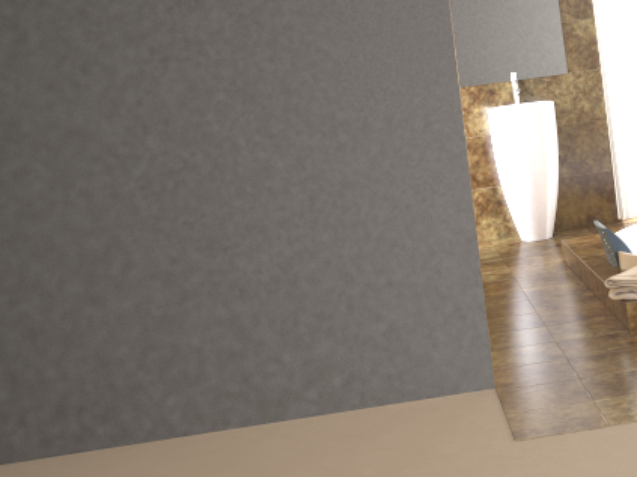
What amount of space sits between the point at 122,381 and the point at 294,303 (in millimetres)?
713

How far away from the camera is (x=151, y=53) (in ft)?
17.6

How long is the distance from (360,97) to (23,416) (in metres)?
1.75

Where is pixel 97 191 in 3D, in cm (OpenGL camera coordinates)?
(-87, 20, -545)

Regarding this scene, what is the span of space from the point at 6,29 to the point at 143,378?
1470 mm

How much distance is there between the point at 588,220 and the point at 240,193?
4.37m

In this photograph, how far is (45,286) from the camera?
5.51 meters

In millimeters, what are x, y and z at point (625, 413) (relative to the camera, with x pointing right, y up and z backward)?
(1099, -614, -4883)

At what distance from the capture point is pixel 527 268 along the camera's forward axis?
26.2ft

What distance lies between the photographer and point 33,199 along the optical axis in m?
5.46

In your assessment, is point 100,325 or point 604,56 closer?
point 100,325

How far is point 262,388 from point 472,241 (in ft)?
3.25

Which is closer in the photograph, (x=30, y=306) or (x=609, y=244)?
(x=30, y=306)

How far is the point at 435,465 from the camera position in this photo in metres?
4.68

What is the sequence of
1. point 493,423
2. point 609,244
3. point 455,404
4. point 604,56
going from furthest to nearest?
point 604,56, point 609,244, point 455,404, point 493,423

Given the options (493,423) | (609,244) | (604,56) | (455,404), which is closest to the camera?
(493,423)

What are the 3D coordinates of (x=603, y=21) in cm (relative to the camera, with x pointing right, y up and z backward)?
(198, 146, -902)

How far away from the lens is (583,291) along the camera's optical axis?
709cm

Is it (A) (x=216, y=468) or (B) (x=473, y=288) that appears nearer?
(A) (x=216, y=468)

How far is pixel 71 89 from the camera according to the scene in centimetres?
540

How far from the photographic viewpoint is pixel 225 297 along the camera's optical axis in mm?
5488

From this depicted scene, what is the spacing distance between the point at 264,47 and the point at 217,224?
720 millimetres

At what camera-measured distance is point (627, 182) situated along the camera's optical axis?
30.0 ft
